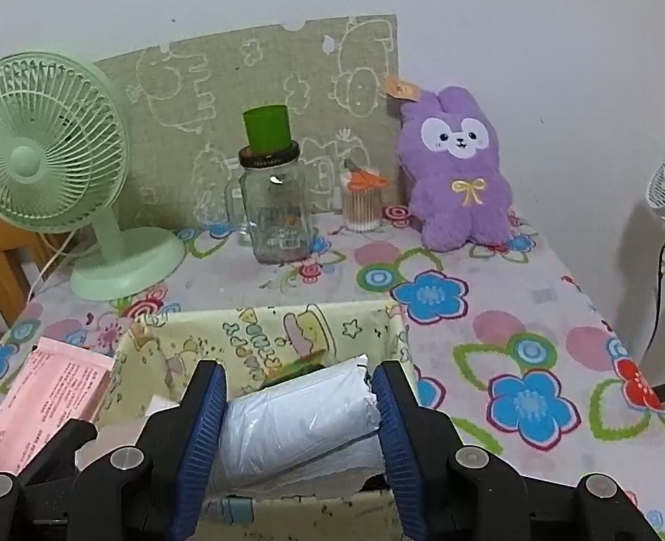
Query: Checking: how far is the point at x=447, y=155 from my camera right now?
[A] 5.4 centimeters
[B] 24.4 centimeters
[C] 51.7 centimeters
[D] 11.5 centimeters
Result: C
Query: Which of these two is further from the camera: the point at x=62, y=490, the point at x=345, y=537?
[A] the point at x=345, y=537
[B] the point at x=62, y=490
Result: A
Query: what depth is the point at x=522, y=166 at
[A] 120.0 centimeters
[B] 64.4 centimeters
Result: B
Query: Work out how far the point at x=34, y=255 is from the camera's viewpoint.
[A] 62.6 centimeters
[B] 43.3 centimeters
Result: A
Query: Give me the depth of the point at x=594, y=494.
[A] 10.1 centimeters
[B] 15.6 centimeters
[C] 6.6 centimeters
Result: C
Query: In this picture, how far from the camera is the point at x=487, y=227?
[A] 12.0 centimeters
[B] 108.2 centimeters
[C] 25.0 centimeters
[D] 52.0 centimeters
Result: D
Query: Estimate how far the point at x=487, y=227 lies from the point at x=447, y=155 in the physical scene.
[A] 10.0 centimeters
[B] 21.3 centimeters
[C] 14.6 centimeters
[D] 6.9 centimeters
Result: A
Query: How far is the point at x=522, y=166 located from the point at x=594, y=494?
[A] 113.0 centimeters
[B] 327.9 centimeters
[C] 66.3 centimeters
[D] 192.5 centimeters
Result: C
